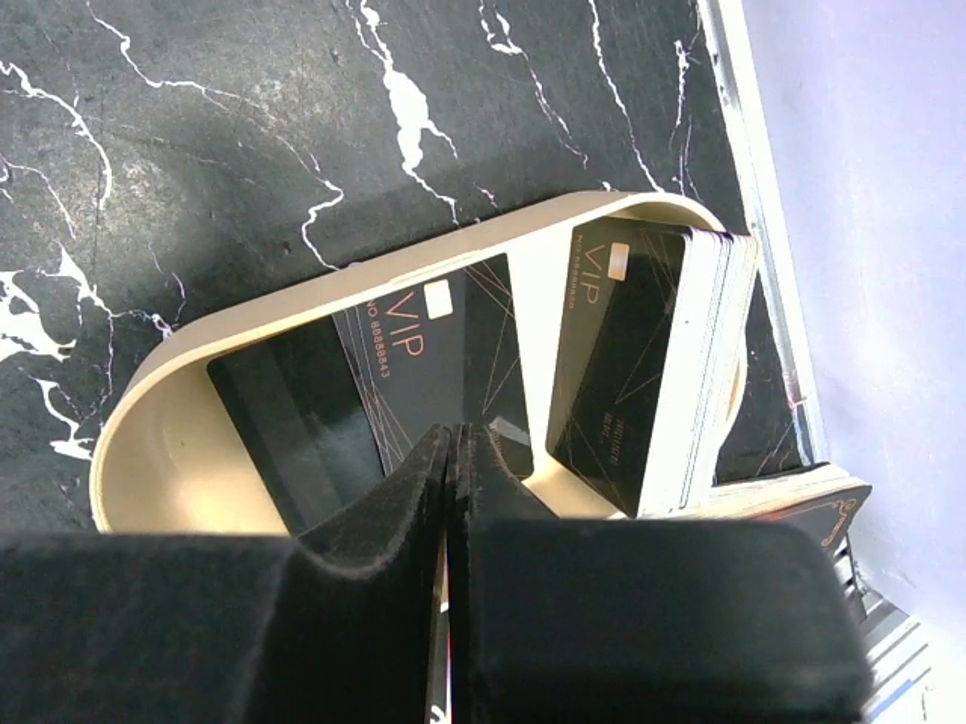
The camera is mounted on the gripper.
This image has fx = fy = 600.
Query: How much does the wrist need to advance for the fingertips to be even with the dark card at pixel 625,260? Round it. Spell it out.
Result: Six centimetres.
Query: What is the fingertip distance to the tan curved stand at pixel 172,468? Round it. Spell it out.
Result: Nine centimetres.
